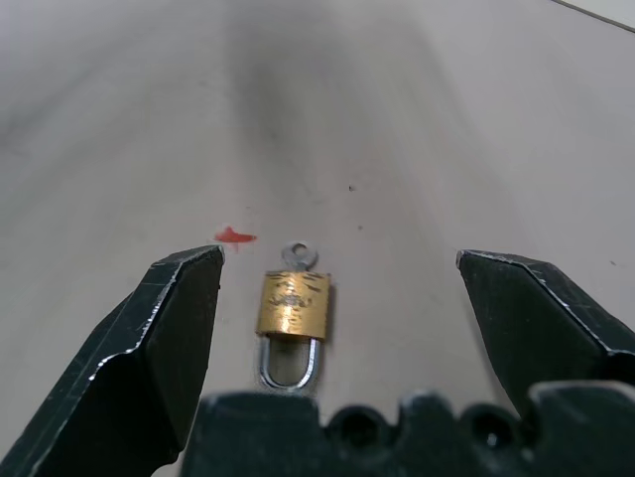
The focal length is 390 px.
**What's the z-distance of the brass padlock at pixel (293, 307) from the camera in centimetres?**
Somewhere near 11.3 cm.

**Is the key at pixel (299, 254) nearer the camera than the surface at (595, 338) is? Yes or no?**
No

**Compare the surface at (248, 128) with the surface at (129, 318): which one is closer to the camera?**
The surface at (129, 318) is nearer the lens.

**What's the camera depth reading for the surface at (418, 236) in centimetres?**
Roughly 13.3 cm from the viewpoint.

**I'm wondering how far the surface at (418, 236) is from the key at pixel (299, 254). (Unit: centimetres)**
About 4.1 cm apart.

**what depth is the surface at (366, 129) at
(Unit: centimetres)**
About 16.2 cm.

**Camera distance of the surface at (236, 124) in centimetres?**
Depth: 16.6 cm.

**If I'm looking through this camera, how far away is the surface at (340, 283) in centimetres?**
Estimated at 12.5 cm.

